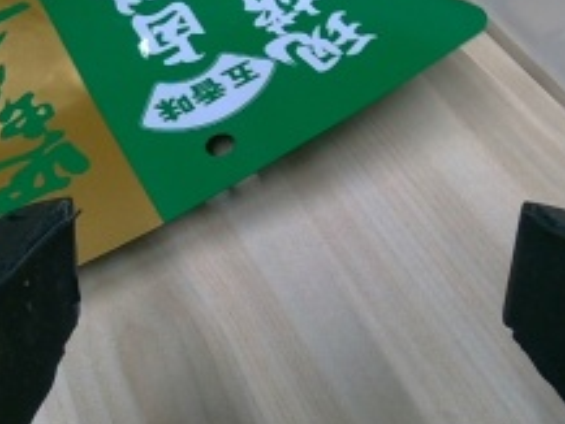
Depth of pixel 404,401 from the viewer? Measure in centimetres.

13.2 cm

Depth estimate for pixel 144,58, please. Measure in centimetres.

16.3 cm

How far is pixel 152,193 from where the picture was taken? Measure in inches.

5.7 in

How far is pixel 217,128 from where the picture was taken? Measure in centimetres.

15.4 cm

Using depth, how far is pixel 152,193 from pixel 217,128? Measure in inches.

1.0 in

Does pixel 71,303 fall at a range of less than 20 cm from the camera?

yes

